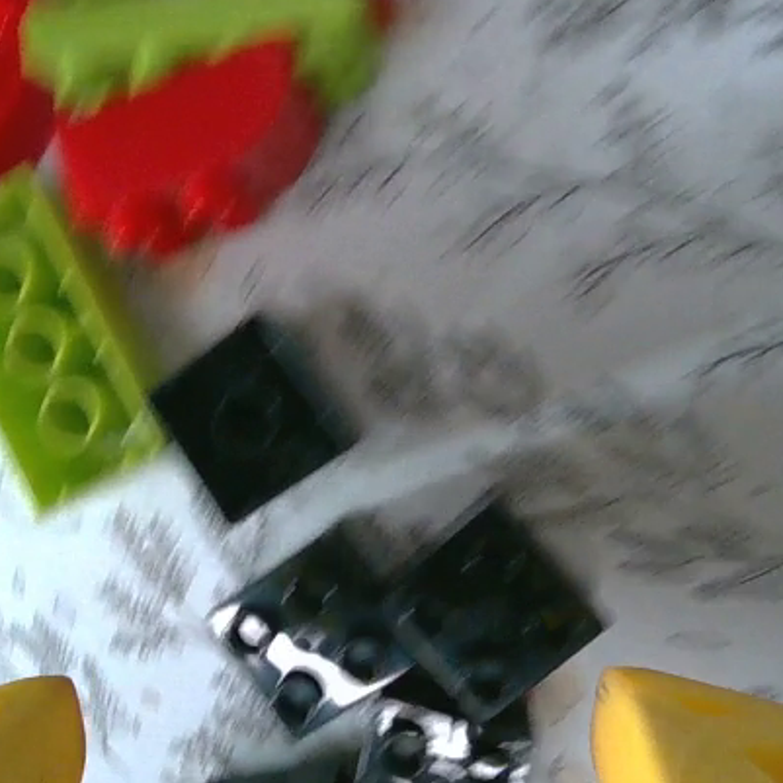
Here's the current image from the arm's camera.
Operator: Would the fingertips move past the small black plastic brick at column 250, row 414 with the gripper advancing 10 cm?
Robot: Yes.
Operator: Hey, the gripper's getting a bit close to the long lime brick at column 45, row 336 — which way should it scoot sideways to back off?
Robot: Right.
Operator: Is the gripper to the left or right of the small black plastic brick at column 250, row 414 in the image?
Robot: Right.
